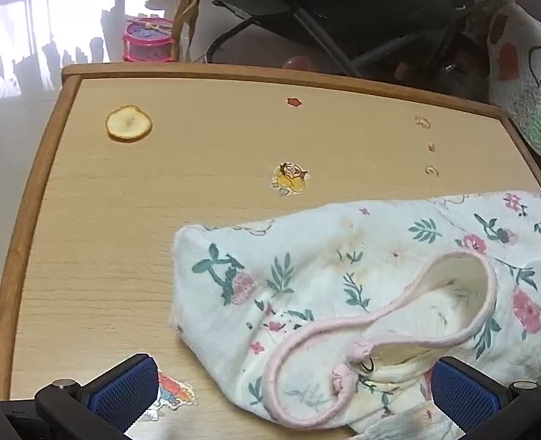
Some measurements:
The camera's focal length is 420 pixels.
<question>Please report the distance between the lens and the spot at (536, 66). (in meters) Leave out the unit.</question>
<answer>0.918</answer>
<question>Is the spot at (67, 399) or is the spot at (229, 236) the farther one from the camera?</question>
<answer>spot at (229, 236)</answer>
<question>Has the spot at (209, 384) got more than 0.3m of space between it and the camera? Return a boolean.</question>
<answer>false</answer>
<question>What's the distance from my viewpoint to the spot at (296, 391)? (in meters) Leave out the unit.</question>
<answer>0.198</answer>
<question>How far from the spot at (67, 399) is the spot at (229, 236)? (in meters) Leave out the unit.</question>
<answer>0.144</answer>
<question>depth from camera for the spot at (535, 179)
(in meters) Leave out the unit.</question>
<answer>0.406</answer>
<question>how far apart the spot at (536, 66) and the spot at (209, 384)
(in meters) Leave out the unit.</question>
<answer>1.128</answer>
